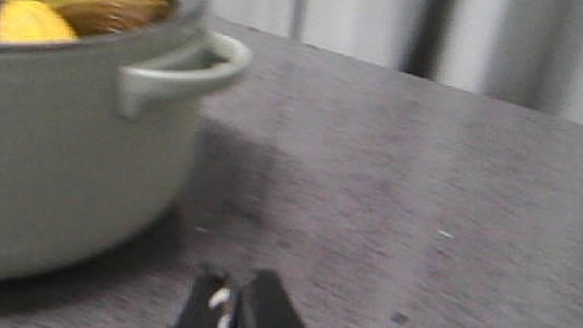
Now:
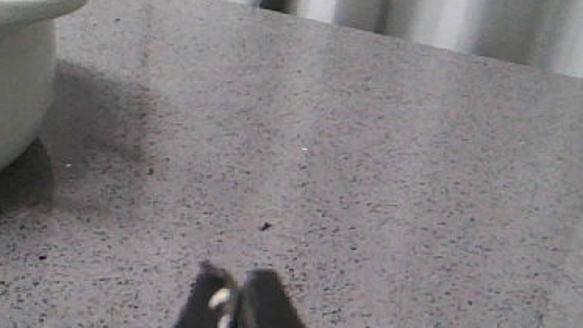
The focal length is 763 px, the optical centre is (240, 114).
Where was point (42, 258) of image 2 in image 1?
out of view
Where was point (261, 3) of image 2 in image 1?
[406, 68]
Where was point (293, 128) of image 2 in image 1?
[432, 209]
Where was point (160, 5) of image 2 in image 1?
[301, 64]
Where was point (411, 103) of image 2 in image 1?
[565, 191]
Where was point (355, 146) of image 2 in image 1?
[500, 235]
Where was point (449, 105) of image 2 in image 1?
out of view
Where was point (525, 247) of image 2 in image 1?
out of view
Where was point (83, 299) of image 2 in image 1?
out of view
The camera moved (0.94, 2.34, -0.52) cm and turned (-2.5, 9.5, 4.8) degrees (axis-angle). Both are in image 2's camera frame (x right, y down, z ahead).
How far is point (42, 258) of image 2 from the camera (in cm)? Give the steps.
Same point in image 1: out of view, so can't triangulate
Estimated depth ≈ 37.4 cm
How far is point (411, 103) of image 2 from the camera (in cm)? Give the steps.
Same point in image 1: (565, 191)
Lens distortion: small
Without the rotation = (565, 191) rotated by (2.5, -9.5, -4.8) degrees = (427, 133)
Disparity in y = 133 - 103 = 30 px
Pixels from centre = 133 - 114 = 19 px
Depth = (focal length · move down - pixels from centre · move ahead) / disparity = (763 · 2.34 - 19 · (-0.52)) / 30 = (1785.42 - (-9.88)) / 30 = 1795.3 / 30 = 59.8 cm
